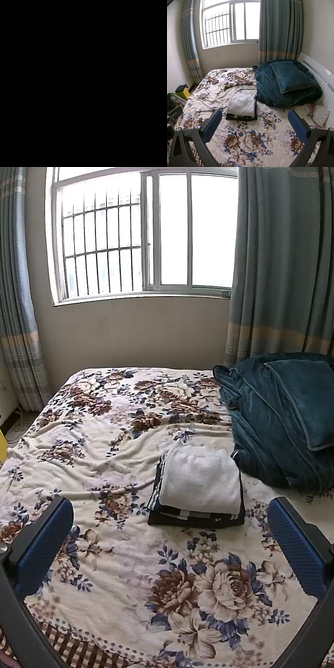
Does the camera see the surface at (222, 136) from a shorter distance than the surface at (238, 111)? Answer: Yes
The surface at (240, 117) — depth? Answer: Roughly 58.2 cm
Tell me the distance between the surface at (302, 50) and the surface at (211, 85). Answer: Roughly 151.2 cm
Is the gap between the camera and the surface at (257, 53) smaller than 200 cm? Answer: Yes
depth of the surface at (211, 85) Answer: Roughly 99.2 cm
between the surface at (196, 111) and the surface at (302, 50) which is further from camera Answer: The surface at (302, 50)
Quick check: how far is the surface at (238, 111) from the surface at (196, 111)? Answer: Roughly 45.6 cm
